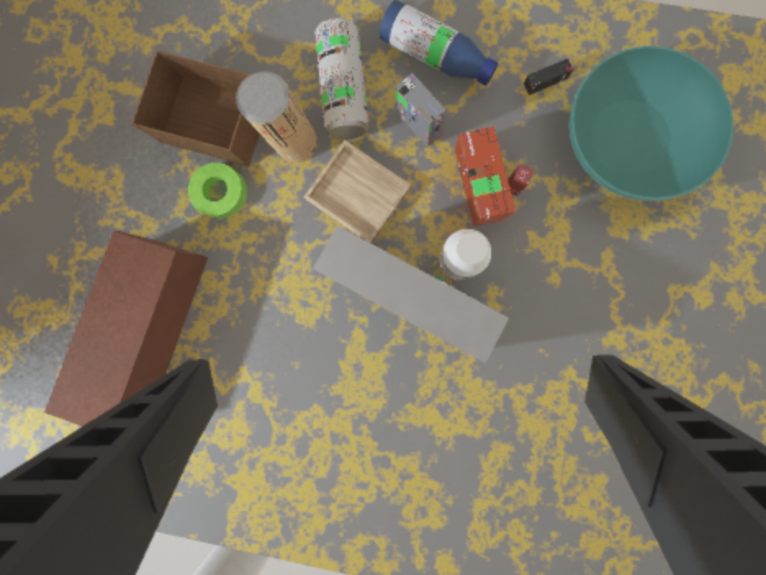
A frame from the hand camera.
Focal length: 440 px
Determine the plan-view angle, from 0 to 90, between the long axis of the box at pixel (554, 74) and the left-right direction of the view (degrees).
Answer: 23
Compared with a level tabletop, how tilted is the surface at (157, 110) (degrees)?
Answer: 90
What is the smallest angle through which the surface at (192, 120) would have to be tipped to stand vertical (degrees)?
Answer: 90
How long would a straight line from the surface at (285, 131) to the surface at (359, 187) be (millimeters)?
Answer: 120
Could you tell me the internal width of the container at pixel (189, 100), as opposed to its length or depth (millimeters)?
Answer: 89
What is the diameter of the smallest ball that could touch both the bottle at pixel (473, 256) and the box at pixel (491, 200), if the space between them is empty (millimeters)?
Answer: 20
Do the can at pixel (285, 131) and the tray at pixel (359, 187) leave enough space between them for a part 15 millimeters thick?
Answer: yes
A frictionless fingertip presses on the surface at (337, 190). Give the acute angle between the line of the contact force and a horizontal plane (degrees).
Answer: 90
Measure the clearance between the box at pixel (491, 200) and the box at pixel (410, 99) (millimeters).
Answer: 25
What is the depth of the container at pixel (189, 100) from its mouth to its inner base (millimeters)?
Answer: 58
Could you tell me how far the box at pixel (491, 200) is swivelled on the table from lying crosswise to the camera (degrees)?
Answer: 77
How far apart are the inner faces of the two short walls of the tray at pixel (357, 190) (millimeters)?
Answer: 92
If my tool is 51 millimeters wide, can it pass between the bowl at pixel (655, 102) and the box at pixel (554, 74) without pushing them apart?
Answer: no
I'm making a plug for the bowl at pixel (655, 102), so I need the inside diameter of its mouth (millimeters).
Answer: 174
